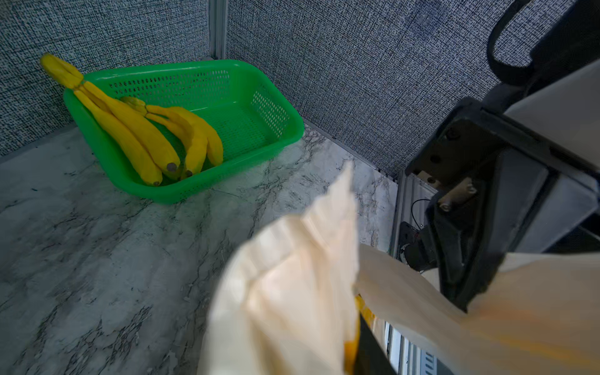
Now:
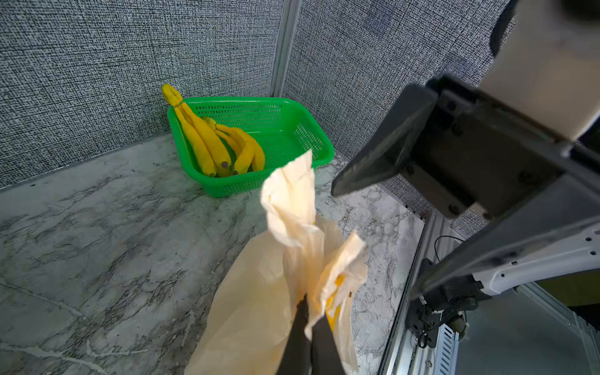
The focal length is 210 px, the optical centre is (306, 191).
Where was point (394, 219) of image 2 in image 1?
[370, 187]
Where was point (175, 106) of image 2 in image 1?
[75, 88]
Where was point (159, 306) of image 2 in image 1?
[126, 360]
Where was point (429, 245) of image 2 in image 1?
[404, 207]
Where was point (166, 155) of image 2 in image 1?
[81, 159]
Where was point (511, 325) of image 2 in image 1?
hidden
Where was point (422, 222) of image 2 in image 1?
[395, 184]
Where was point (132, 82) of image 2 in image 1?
out of view
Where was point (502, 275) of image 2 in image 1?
hidden
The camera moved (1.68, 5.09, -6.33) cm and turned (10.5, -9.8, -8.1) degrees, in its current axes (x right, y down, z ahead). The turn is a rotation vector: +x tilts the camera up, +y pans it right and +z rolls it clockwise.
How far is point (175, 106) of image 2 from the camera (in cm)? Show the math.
In image 1: (75, 88)
Lens distortion: small, but non-square pixels can throw off triangulation
Depth by eye: about 45.7 cm
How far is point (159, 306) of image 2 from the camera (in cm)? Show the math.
In image 1: (126, 360)
Lens distortion: small, but non-square pixels can throw off triangulation
Depth by eye: about 33.7 cm
